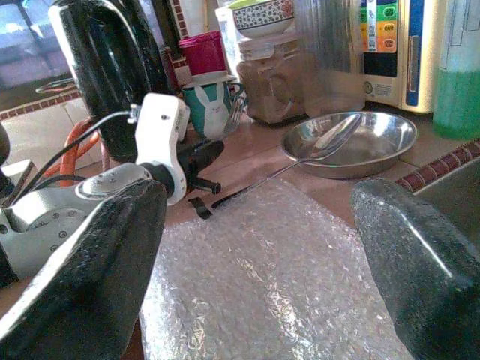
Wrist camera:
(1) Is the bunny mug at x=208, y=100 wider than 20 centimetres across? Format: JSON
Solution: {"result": false}
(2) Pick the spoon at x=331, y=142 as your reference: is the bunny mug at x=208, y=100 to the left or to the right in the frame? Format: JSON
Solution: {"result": "left"}
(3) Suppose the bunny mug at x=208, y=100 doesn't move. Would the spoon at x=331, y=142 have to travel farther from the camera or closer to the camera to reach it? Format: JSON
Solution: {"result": "farther"}
